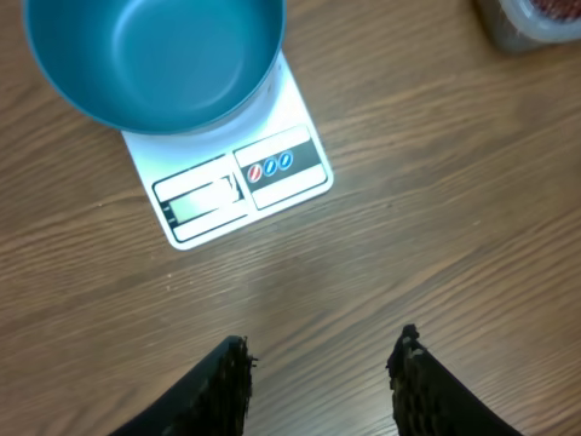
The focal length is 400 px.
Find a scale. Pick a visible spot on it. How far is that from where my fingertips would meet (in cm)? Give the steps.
Where the fingertips would meet: pixel (322, 358), depth ≈ 9.5 cm
Scale: pixel (226, 173), depth ≈ 33.6 cm
Ahead = object depth − fingertip depth = 33.6 − 9.5 = 24.1 cm
Right of the fingertips ≈ -8.4 cm
Down from the fingertips ≈ -7.2 cm
Distance = √(ahead² + right² + down²) = √(24.1² + (-8.4)² + (-7.2)²) = 26.5 cm
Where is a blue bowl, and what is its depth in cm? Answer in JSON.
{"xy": [157, 64], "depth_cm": 31.6}
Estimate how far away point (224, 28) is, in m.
0.32
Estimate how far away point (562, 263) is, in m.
0.38
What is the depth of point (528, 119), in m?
0.38
